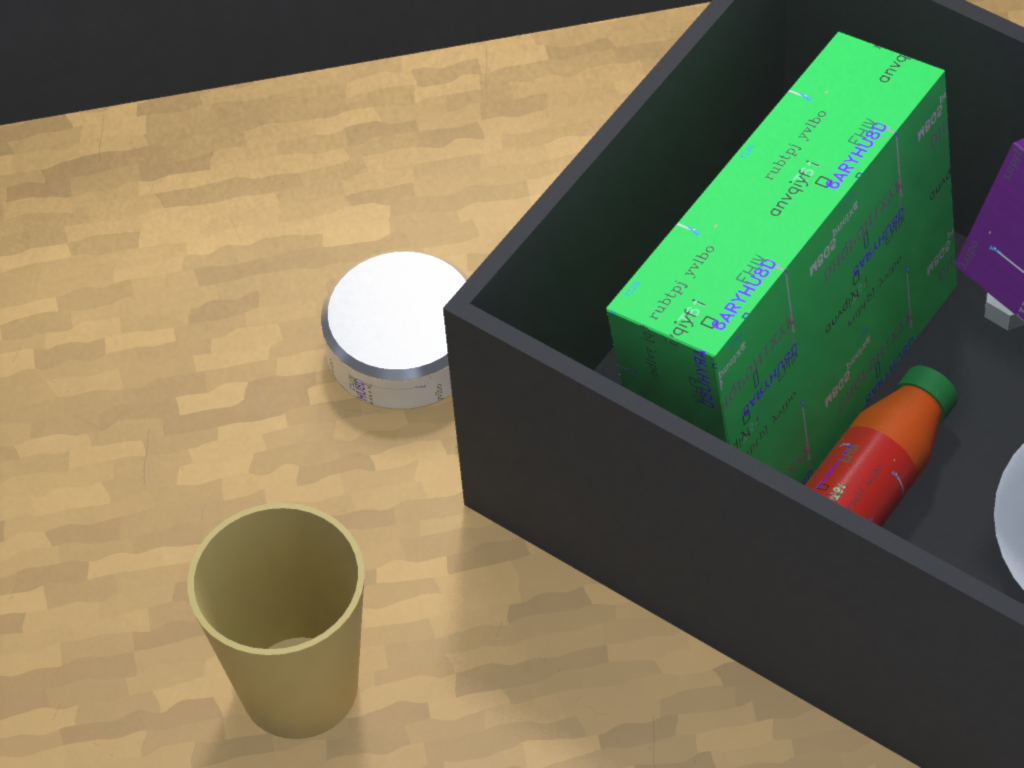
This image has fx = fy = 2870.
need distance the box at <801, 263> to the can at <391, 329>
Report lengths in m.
Just about 0.25 m.
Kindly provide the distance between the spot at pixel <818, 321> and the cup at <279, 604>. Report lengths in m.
I get 0.30 m.
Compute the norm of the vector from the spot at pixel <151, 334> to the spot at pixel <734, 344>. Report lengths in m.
They're about 0.37 m apart.
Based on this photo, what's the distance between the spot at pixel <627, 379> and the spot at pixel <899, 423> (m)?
Around 0.15 m, point to point.
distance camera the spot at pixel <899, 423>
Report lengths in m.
It's roughly 1.44 m from the lens.
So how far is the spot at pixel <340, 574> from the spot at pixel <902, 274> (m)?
Close to 0.33 m.
